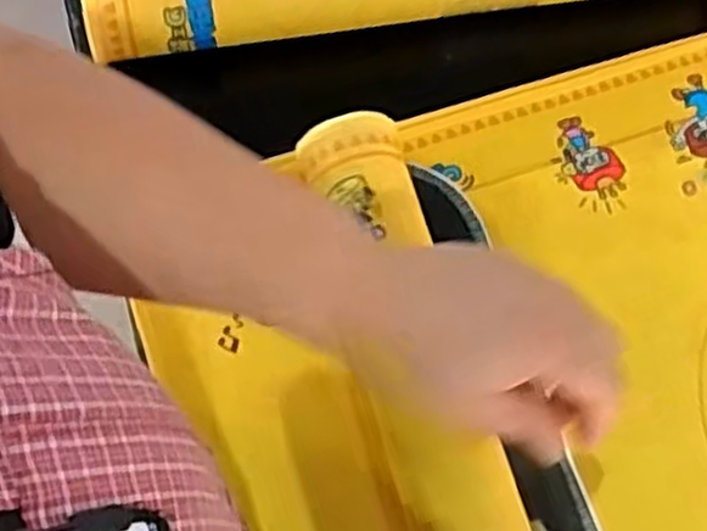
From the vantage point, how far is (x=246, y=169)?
380 mm

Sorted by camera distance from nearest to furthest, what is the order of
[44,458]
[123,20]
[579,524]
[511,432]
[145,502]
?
[44,458] < [145,502] < [511,432] < [579,524] < [123,20]

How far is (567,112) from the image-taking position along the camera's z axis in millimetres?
565

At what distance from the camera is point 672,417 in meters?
0.496

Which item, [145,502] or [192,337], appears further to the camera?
[192,337]

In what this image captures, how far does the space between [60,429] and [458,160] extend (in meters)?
0.374

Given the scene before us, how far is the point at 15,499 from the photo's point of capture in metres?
0.208

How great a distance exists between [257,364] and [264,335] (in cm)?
1.8

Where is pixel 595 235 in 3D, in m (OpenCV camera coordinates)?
(0.147, -0.018, 0.534)

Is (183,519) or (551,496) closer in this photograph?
(183,519)

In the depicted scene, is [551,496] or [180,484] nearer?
[180,484]

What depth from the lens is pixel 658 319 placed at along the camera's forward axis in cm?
51.3

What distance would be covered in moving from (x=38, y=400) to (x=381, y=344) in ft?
0.585

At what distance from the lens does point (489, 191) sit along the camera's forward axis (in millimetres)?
547

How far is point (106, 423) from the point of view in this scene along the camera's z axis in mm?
247

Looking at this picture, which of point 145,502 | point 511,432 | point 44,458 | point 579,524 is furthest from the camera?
point 579,524

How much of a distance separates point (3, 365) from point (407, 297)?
0.188 meters

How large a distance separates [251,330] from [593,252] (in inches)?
8.25

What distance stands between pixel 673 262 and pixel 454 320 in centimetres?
21.5

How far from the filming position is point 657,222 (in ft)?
1.766

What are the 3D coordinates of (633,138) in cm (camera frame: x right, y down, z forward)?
(17.9, -8.1, 56.0)

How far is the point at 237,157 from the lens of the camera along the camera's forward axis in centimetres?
38.0

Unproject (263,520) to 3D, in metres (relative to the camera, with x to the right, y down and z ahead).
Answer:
(-0.047, 0.134, 0.463)
